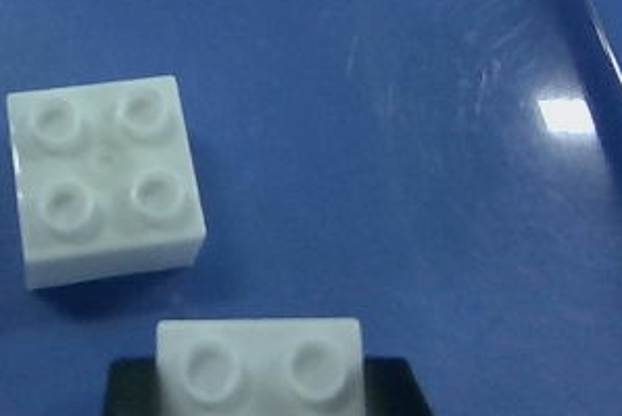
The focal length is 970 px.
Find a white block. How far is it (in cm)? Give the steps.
Position in the image: (107, 185)
Edge pixels: (95, 84), (117, 275)
Size in the image = √((117 - 95)² + (275 - 84)²) = 192 px
Physical size ≈ 3.5 cm
Depth = focal length · physical size / size in the image = 970 · 3.5 / 192 = 17.7 cm
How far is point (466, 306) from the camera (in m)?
0.193
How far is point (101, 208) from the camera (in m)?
0.171
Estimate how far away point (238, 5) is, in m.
0.217
